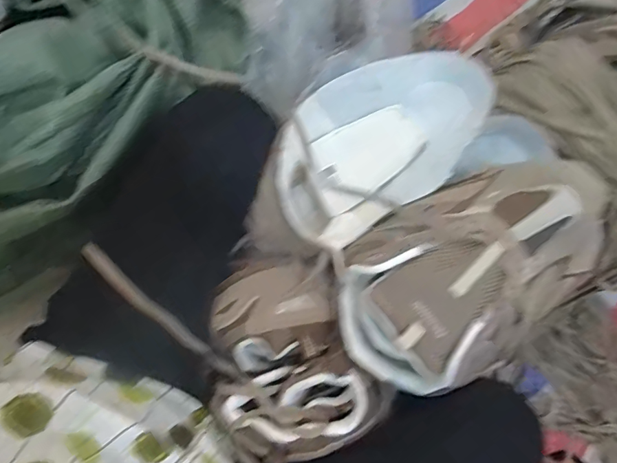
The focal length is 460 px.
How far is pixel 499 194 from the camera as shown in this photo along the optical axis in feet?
1.34

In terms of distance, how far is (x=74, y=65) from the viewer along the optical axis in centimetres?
42.2

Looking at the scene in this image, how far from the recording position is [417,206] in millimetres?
442

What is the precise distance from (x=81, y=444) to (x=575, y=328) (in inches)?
30.38

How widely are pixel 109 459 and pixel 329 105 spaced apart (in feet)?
1.27

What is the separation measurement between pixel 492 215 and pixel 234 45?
0.35 metres

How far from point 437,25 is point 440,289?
0.79 metres

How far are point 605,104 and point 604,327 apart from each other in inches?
18.08

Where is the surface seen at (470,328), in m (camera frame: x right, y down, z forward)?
(0.128, 0.077, 0.366)

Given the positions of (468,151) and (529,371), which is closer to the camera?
(468,151)

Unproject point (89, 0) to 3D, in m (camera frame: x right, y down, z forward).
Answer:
(-0.214, -0.226, 0.446)

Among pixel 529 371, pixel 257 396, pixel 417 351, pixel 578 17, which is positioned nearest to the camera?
pixel 417 351

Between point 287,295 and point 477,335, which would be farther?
point 287,295

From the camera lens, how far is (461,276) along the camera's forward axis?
1.233 ft

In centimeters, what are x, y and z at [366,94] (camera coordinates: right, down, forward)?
(6.4, -15.0, 50.4)

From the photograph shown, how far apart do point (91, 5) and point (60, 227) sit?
27.3cm

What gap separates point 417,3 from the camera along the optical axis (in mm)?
983

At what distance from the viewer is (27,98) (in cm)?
39.8

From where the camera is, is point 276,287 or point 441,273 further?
point 276,287

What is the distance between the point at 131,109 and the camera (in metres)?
0.44

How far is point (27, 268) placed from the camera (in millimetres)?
575

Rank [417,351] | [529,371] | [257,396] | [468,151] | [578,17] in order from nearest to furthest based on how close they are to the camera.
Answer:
[417,351] < [257,396] < [468,151] < [578,17] < [529,371]

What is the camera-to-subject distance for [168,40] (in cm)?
44.0
